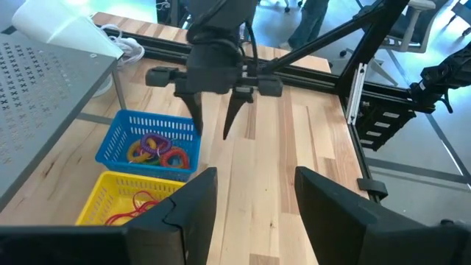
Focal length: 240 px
Mirror this picture across its vertical midline: is the blue basket seen at (135, 124) now left or right of centre?
right

A card covers exactly one half of the image, left or right. Which half must it be if the part of the blue basket seen at (135, 124) is showing?
right

For the shortest reach from an image edge to the yellow basket seen at (118, 185), should the arm enter from the left or right edge?
left

